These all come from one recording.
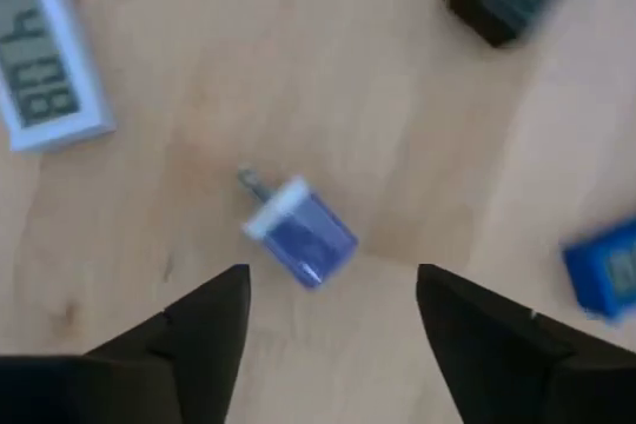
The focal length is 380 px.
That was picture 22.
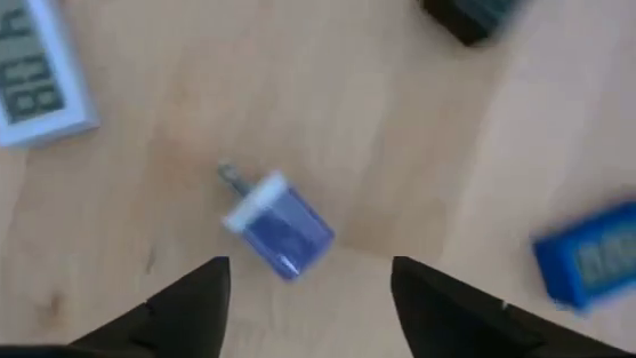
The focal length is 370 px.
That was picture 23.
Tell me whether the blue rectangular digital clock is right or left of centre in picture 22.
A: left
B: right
B

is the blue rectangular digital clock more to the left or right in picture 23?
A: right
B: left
A

